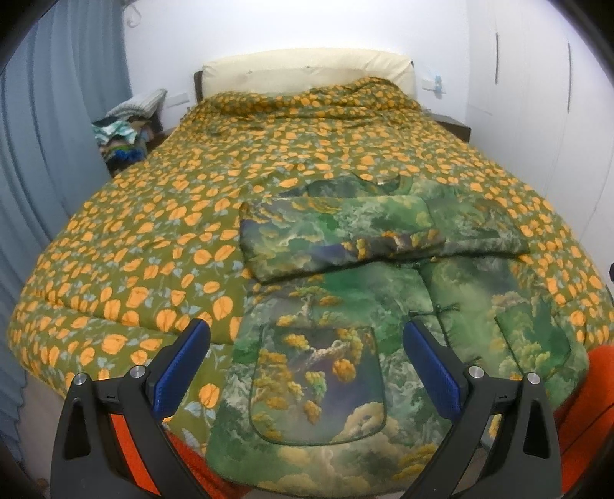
Could you estimate how far pixel (152, 131) is from the camera? 1640 mm
Quick one: depth of pixel (368, 289)? 324 mm
how far away is pixel (319, 84) from the camera in this shot 1360 mm
need distance pixel (152, 131) to pixel (368, 289) 2334 mm
farther from camera: pixel (189, 113) than pixel (194, 394)? Answer yes or no. yes
How much distance separates the camera from pixel (379, 174)? 632 mm
Pixel (277, 444) is how far from the camera? 172 mm
